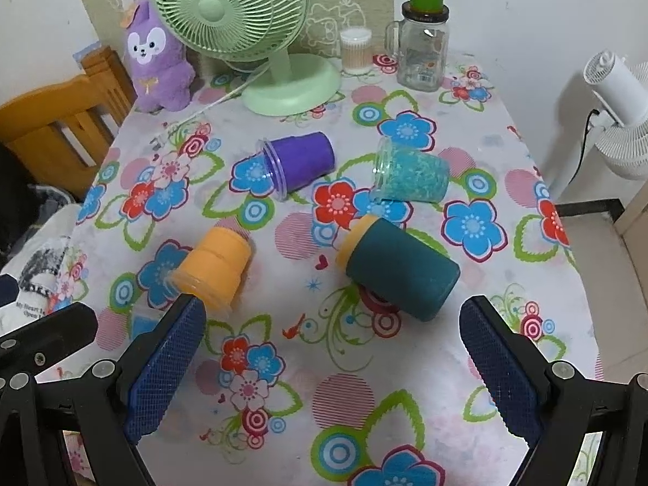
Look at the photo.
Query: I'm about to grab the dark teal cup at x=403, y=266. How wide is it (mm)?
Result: 64 mm.
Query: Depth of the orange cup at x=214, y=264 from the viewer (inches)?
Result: 12.1 in.
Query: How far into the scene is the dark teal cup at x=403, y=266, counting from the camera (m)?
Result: 0.295 m.
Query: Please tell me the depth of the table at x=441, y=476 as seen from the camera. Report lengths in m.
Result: 0.218 m.
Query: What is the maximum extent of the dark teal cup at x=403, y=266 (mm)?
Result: 108 mm.
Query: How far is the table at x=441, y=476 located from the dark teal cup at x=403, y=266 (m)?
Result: 0.208 m.
